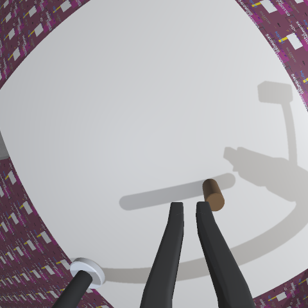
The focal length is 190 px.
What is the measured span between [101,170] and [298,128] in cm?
36.9

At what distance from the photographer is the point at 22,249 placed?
4.900ft

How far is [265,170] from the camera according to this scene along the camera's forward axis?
298 mm

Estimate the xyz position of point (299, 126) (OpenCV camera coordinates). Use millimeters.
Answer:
(256, -51, 275)

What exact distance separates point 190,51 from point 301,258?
1.610ft

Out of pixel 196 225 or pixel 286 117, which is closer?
pixel 286 117

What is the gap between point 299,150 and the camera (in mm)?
280

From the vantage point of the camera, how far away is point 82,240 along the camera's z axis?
0.390 meters

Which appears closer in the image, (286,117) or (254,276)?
(286,117)

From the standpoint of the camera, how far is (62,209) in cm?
38.8

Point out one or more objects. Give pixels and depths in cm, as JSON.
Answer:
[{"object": "cylinder", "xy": [213, 194], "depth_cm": 24.3}]

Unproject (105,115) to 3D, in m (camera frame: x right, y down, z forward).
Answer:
(-0.088, -0.068, 0.340)

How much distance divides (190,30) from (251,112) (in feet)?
0.595

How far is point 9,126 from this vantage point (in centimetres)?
39.5

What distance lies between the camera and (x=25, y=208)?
1.383 meters

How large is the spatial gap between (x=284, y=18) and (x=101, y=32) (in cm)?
122.5

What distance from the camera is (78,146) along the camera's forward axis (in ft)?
1.177
